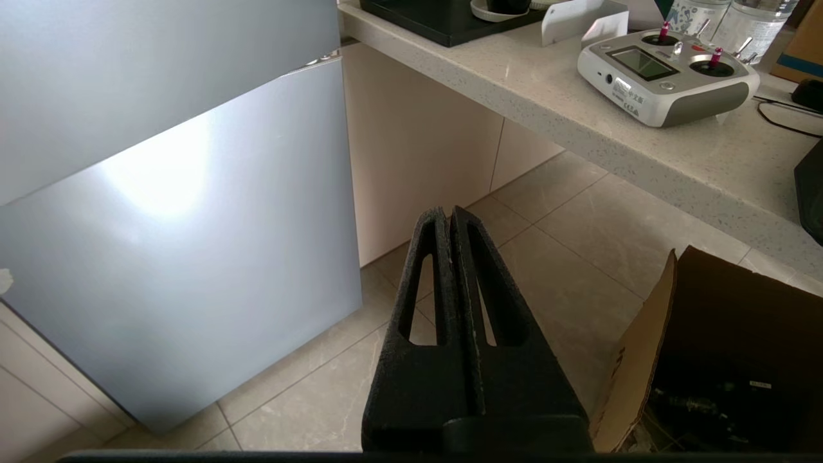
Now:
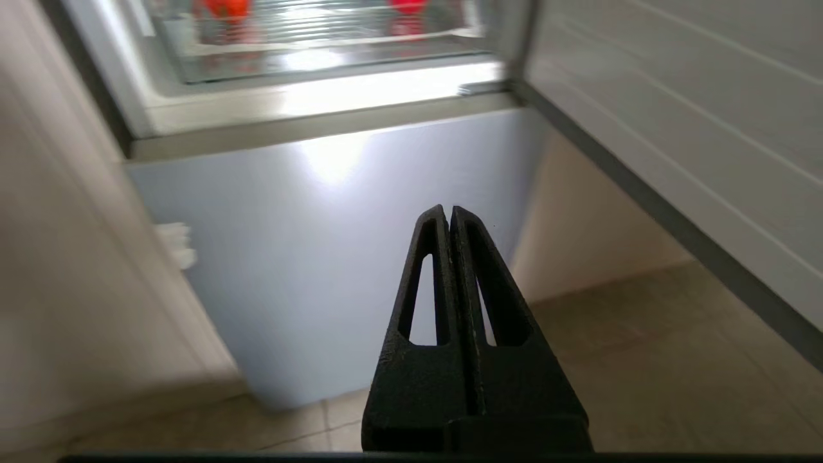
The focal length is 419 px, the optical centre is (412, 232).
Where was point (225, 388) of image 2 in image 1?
[103, 427]
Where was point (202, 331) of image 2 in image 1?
[53, 369]
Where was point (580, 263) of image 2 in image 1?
[423, 207]
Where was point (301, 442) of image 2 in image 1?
[205, 447]
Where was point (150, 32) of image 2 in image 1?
out of view
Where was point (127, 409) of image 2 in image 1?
out of view
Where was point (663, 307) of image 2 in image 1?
[500, 227]
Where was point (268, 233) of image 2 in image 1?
[95, 236]
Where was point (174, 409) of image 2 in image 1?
out of view
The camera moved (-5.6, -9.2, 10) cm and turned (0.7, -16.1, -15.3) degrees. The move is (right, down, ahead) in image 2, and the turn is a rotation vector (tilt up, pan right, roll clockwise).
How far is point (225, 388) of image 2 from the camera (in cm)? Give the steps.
In image 1: (103, 427)
Lens distortion: small
Corrected for the turn = (103, 427) rotated by (-0.7, 16.1, 15.3) degrees = (222, 341)
Parallax in y = 341 − 388 = -47 px
Pixels from centre = 341 − 232 = 109 px
Depth = (focal length × move down − pixels from centre × move ahead) / parallax = (419 × (-9.2) − 109 × 10) / (-47) = (-3854.8 − 1090) / (-47) = -4944.8 / (-47) = 105.2 cm
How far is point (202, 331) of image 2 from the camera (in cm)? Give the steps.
In image 1: (53, 369)
Lens distortion: small
Corrected for the turn = (53, 369) rotated by (-0.7, 16.1, 15.3) degrees = (201, 282)
Parallax in y = 282 − 331 = -49 px
Pixels from centre = 282 − 232 = 50 px
Depth = (focal length × move down − pixels from centre × move ahead) / parallax = (419 × (-9.2) − 50 × 10) / (-49) = (-3854.8 − 500) / (-49) = -4354.8 / (-49) = 88.9 cm
